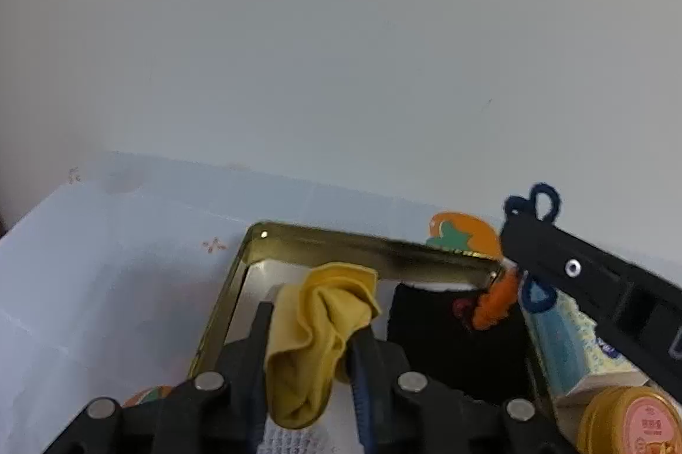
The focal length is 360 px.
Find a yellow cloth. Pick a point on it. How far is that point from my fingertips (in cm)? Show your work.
Where the fingertips would meet: at (309, 319), depth ~ 13.1 cm
Yellow cloth: at (316, 316), depth ~ 9.8 cm
Ahead = object depth - fingertip depth = 9.8 - 13.1 = -3.3 cm
Right of the fingertips ~ 0.2 cm
Down from the fingertips ~ -0.9 cm
Total distance = sqrt(ahead**2 + right**2 + down**2) = sqrt((-3.3)**2 + 0.2**2 + (-0.9)**2) = 3.4 cm
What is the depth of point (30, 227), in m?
0.284
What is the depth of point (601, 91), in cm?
27.3
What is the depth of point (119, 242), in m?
0.288
